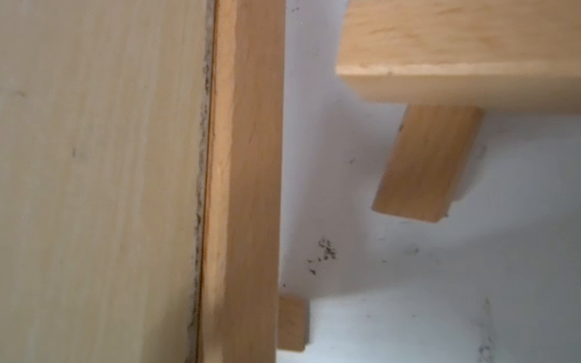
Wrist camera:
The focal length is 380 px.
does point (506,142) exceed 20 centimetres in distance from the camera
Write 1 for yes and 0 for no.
0
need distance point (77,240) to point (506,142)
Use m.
0.129 metres.
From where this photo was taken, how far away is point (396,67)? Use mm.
101 millimetres.
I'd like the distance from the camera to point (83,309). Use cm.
8.7 centimetres.
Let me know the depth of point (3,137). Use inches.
3.2 inches.
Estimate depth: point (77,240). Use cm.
8.9 centimetres.
